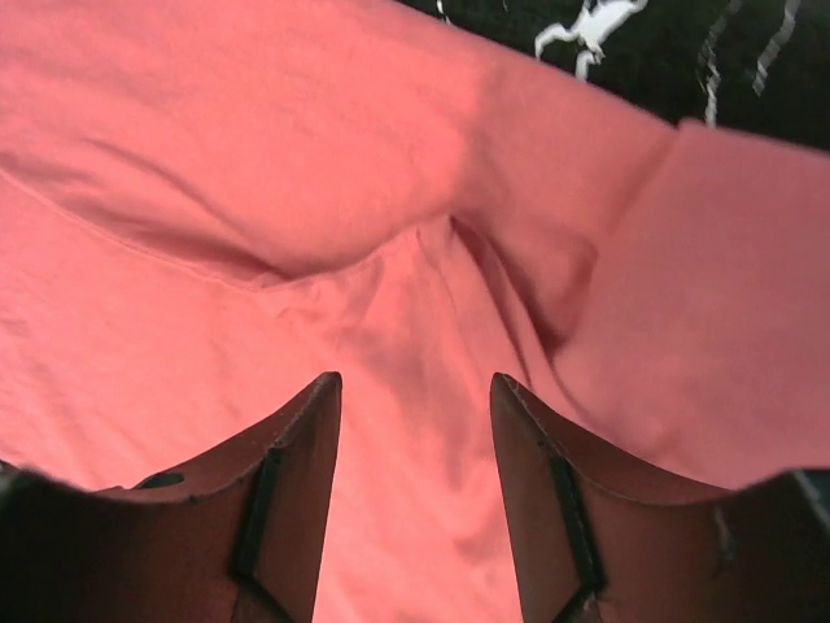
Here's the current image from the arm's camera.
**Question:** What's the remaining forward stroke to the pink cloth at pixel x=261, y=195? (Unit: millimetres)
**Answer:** Estimated 100 mm.

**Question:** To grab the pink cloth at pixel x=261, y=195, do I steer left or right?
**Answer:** Left!

